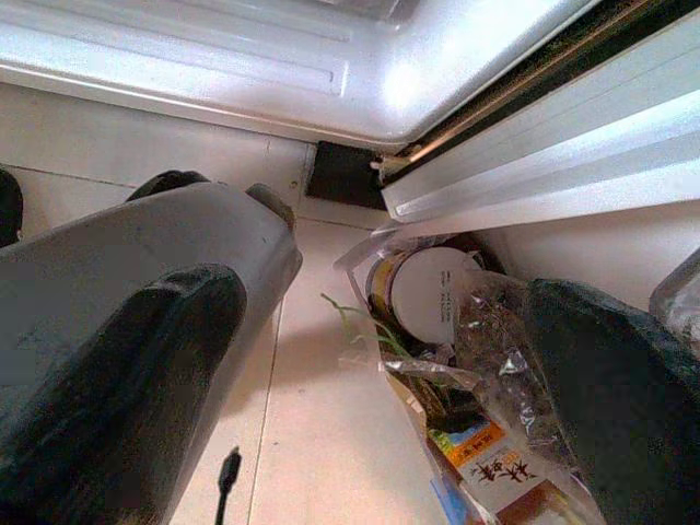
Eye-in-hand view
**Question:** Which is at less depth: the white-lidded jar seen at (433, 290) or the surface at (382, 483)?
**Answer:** white-lidded jar seen at (433, 290)

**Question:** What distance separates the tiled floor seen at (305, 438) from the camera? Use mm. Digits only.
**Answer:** 579

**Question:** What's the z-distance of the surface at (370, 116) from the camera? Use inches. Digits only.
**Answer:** 18.6

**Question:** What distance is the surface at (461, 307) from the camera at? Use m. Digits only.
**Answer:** 0.485

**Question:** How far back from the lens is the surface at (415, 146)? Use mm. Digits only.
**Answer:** 436

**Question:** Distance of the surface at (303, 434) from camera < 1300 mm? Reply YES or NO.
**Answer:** YES

